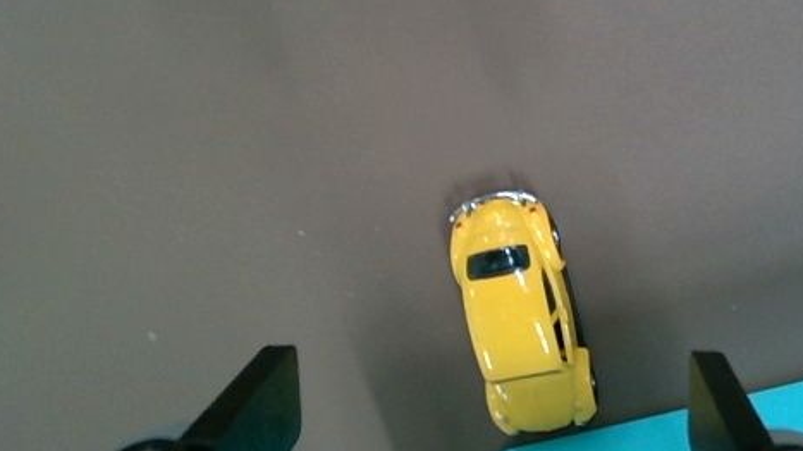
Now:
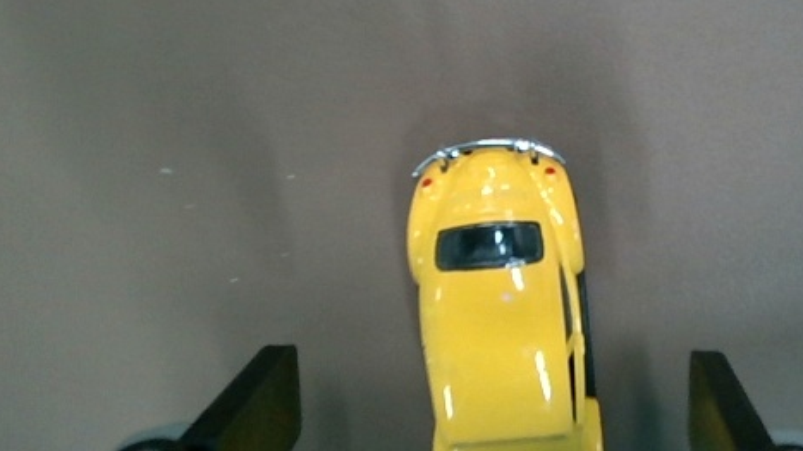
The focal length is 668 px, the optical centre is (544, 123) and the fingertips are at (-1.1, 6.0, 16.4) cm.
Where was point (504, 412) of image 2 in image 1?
[521, 361]
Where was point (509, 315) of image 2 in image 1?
[515, 302]
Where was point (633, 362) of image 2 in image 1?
[607, 320]
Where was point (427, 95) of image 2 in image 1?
[452, 169]
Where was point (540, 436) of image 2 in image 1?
[544, 372]
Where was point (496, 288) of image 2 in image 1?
[505, 287]
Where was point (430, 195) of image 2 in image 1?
[461, 233]
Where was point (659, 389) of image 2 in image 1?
[626, 336]
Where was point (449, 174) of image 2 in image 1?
[471, 218]
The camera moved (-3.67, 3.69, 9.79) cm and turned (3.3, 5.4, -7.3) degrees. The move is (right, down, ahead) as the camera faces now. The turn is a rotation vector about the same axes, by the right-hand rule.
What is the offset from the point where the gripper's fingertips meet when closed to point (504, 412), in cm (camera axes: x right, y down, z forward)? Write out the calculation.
Match in image 1: (521, 361)
Lens distortion: small
Corrected for the turn = (521, 361) rotated by (-3.3, -5.4, 7.3) degrees = (423, 399)
Shift in x = 423 - 504 = -81 px
Pixels from centre = 423 - 544 = -121 px
Depth = (focal length * move right - pixels from centre * move ahead) / shift = (668 * (-3.67) - (-121) * 9.79) / (-81) = (-2451.56 - (-1184.59)) / (-81) = -1266.97 / (-81) = 15.6 cm
Right of the camera = (x - centre x) * depth / focal length = (504 - 544) * 15.6 / 668 = -0.9 cm
Down from the camera = (y - centre y) * depth / focal length = (412 - 123) * 15.6 / 668 = 6.7 cm
Offset = (right, down, depth) - fingertips = (-0.9, 6.7, 15.6) - (-1.1, 6.0, 16.4) = (0.2, 0.7, -0.8) cm
Would the fingertips close on that exact spot? yes
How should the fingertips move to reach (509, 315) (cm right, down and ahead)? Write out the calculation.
Match in image 1: (515, 302)
Lens distortion: small
Corrected for the turn = (515, 302) rotated by (-3.3, -5.4, 7.3) degrees = (425, 337)
Shift in x = 425 - 509 = -84 px
Pixels from centre = 425 - 544 = -119 px
Depth = (focal length * move right - pixels from centre * move ahead) / shift = (668 * (-3.67) - (-119) * 9.79) / (-84) = (-2451.56 - (-1165.01)) / (-84) = -1286.55 / (-84) = 15.3 cm
Right of the camera = (x - centre x) * depth / focal length = (509 - 544) * 15.3 / 668 = -0.8 cm
Down from the camera = (y - centre y) * depth / focal length = (315 - 123) * 15.3 / 668 = 4.4 cm
Offset = (right, down, depth) - fingertips = (-0.8, 4.4, 15.3) - (-1.1, 6.0, 16.4) = (0.3, -1.6, -1.1) cm
Would the fingertips close on that exact spot? maybe
